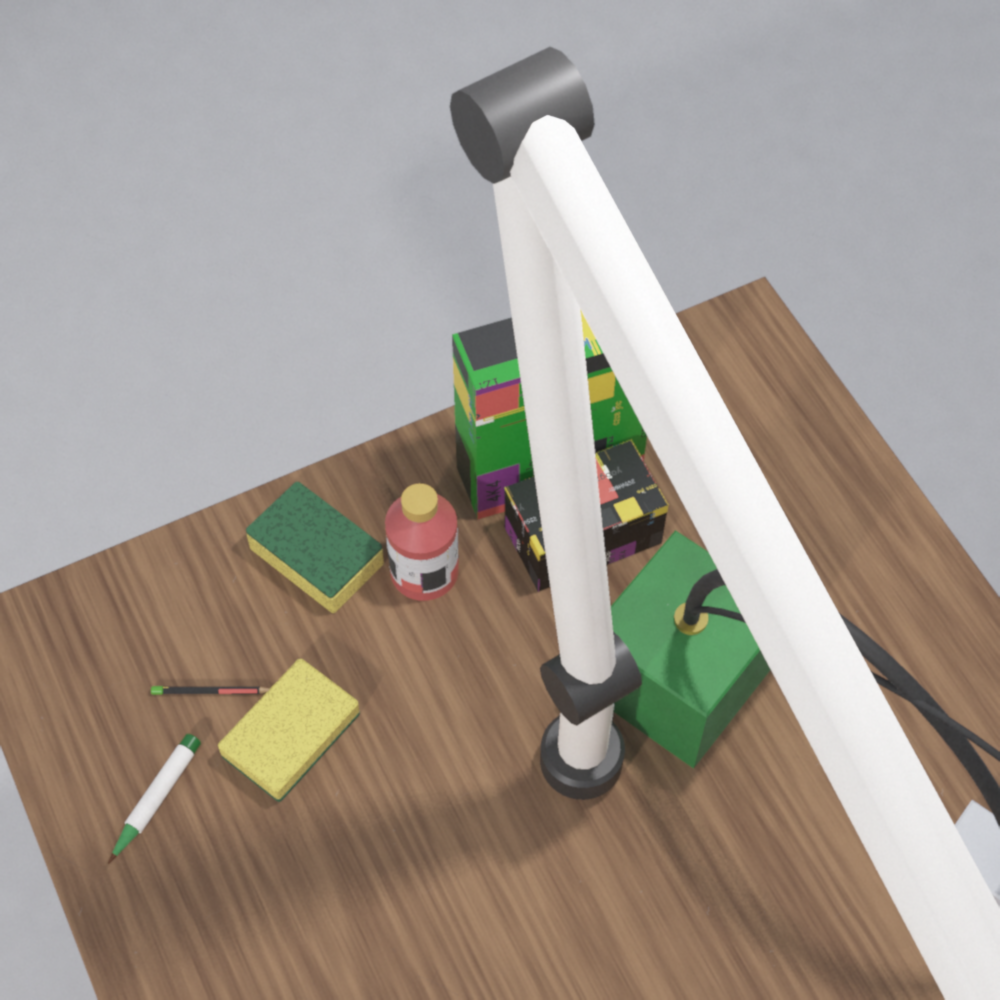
Of pixel (681, 447) and the sponge at (315, 546), the more remote from the camera is the sponge at (315, 546).
Of the marker at (157, 792) and pixel (903, 754), the more remote from the camera is the marker at (157, 792).
Of pixel (562, 297) and the pencil at (208, 690), the more remote from the camera is the pencil at (208, 690).
